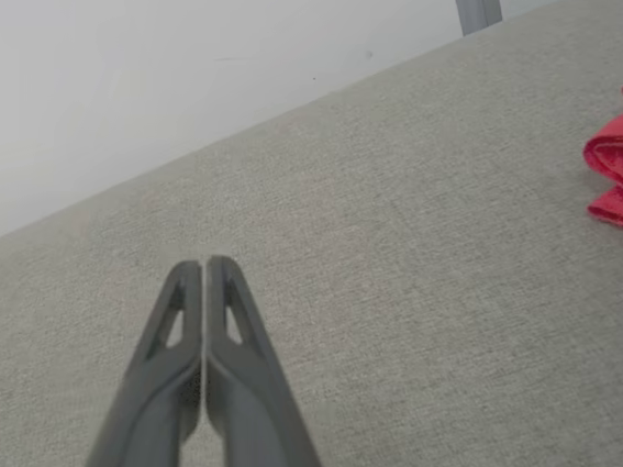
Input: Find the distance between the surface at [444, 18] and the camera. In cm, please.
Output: 61.9
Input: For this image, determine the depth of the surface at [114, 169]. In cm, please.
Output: 59.2
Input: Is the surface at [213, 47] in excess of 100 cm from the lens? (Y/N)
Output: N
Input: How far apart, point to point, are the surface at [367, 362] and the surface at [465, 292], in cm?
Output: 5.1
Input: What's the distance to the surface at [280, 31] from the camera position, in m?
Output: 0.581
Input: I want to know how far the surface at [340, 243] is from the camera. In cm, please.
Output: 28.9
